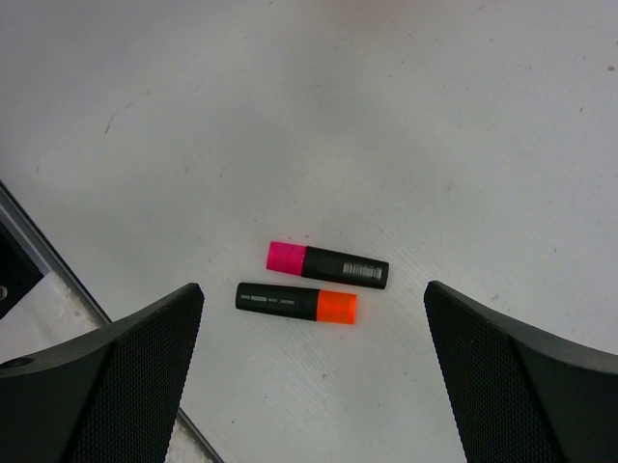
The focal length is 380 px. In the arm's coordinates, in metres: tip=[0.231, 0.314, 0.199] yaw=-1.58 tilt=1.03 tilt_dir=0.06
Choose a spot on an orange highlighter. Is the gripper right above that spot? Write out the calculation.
Orange highlighter: pixel (284, 301)
Where the gripper would land: (339, 290)
Gap right in the picture ≈ -0.047 m
Gap up in the picture ≈ -0.009 m
Picture right, in the arm's axes = (cos(yaw), sin(yaw)) = (cos(-1.58), sin(-1.58)) = (-0.009, -1.000)
Picture up, in the arm's axes = (-sin(yaw), cos(yaw)) = (1.000, -0.009)
Move = gap right * picture right + gap up * picture up = -0.047 * (-0.009, -1.000) + (-0.009) * (1.000, -0.009) = (-0.009, 0.047) m
Goal = tip + move = (0.231, 0.314) + (-0.009, 0.047) = (0.222, 0.361) m
Length of the move = sqrt((-0.009)^2 + 0.047^2) = 0.048 m
Lined up (within 0.02 m)? 0.048 >= 0.02, so no
